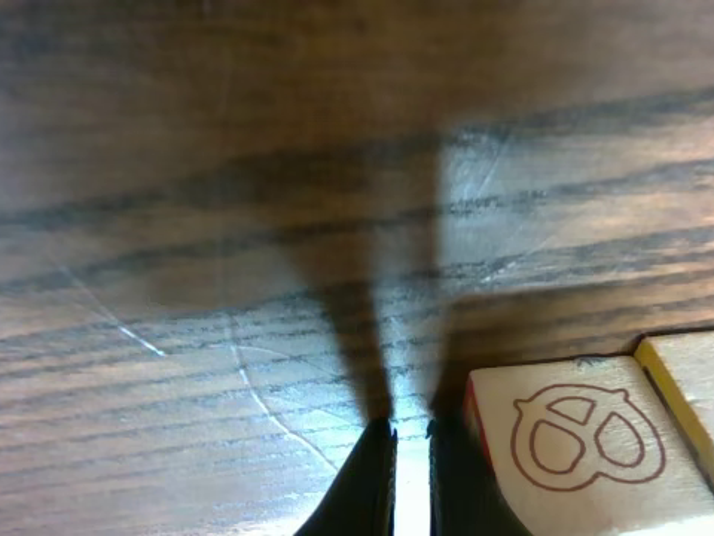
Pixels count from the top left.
what's the real distance point [180, 285] to point [615, 297]
Give it in cm. Leave out the unit.
6.4

Measure how far point [533, 384] and point [31, 438] are from each other. Give it in cm. Leave out the unit.
8.9

What's the 3D distance point [249, 483] to point [537, 444] in cm? Leave out the unit.
6.6

Estimate depth: point [537, 444]. Give it in cm. Leave out the unit.
7.1

Point [249, 483] — depth in cm? Leave out the unit.
10.8

depth of point [180, 285]
Give it in cm. Leave out the unit.
6.8

